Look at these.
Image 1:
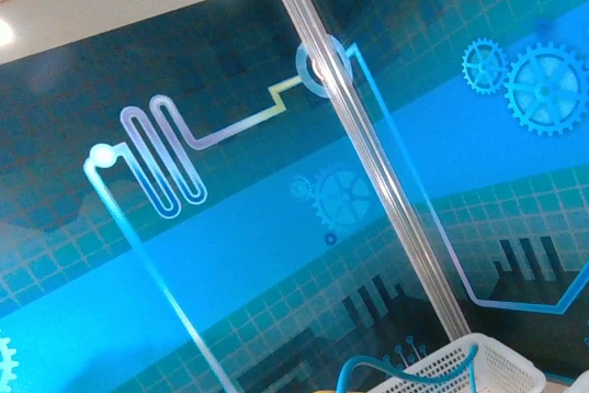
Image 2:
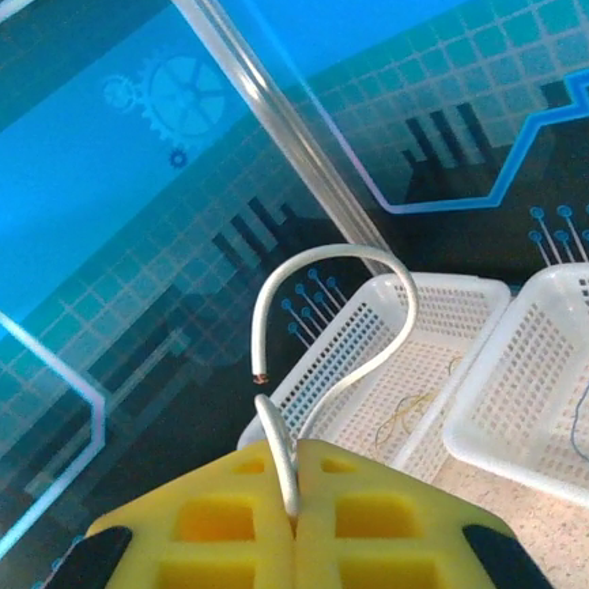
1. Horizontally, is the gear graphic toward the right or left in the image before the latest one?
right
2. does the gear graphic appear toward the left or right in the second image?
left
